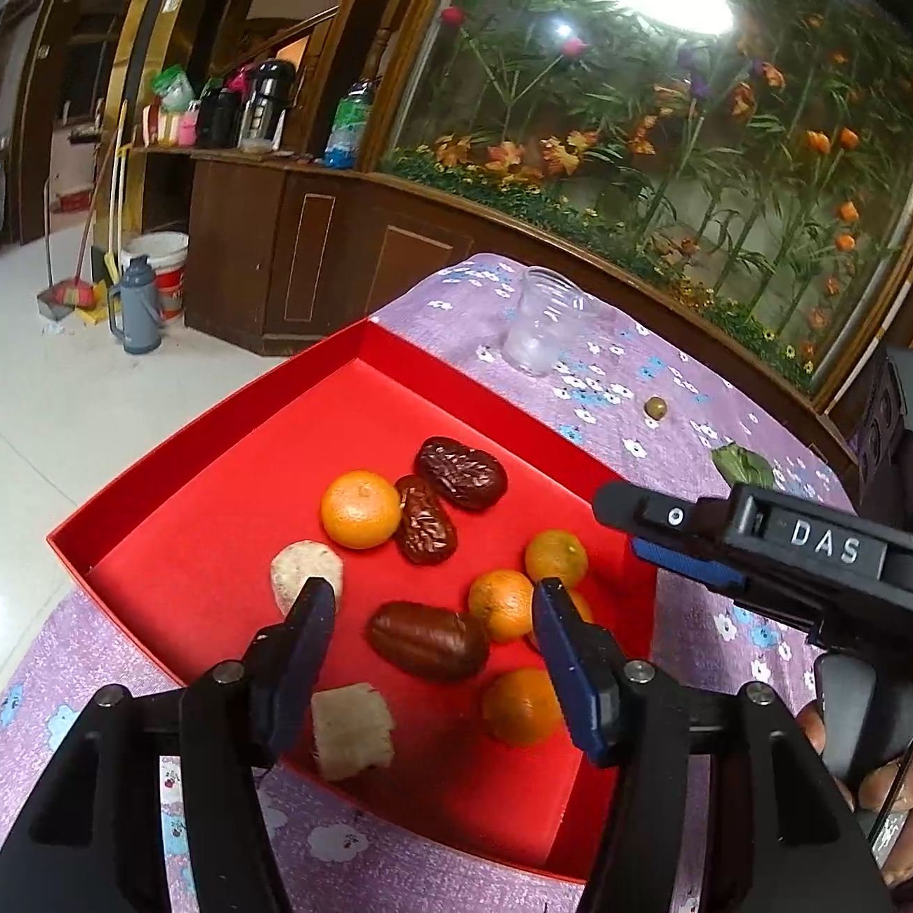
What's the 3D distance the purple flowered cloth located at 309,829 to the red tray located at 173,550?
Options: 0.239 m | 0.127 m
0.127 m
In this picture, how far from the camera is the red tray located at 173,550?
Options: 0.295 m | 0.160 m | 0.087 m
0.160 m
How broad is the orange located at 359,508?
Options: 0.049 m | 0.035 m | 0.024 m | 0.070 m
0.035 m
Along the viewing direction, how far away is the orange located at 359,508?
Options: 0.719 m | 0.359 m | 0.179 m
0.179 m
